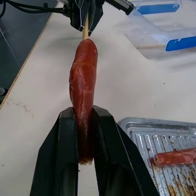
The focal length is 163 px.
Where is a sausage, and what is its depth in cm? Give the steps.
Location: (83, 93)
Opposite edges: (71, 100), (93, 101)
Size in pixels = sqrt((93 - 71)^2 + (101 - 100)^2) = 22 px
True size: about 1.2 cm
Distance from the camera = focal length * true size / size in pixels = 163 * 1.2 / 22 = 8.9 cm
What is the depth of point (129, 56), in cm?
34.2
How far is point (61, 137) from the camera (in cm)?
6.4
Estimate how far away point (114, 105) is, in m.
0.255
